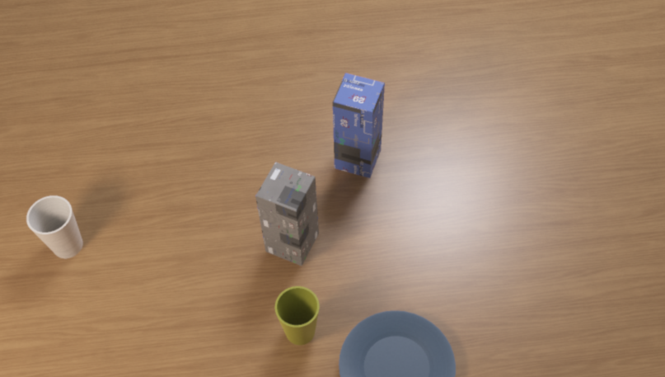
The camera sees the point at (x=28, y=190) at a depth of 4.9 ft.
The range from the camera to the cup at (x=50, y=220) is 4.6 ft.
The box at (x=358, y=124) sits 4.5 ft from the camera.
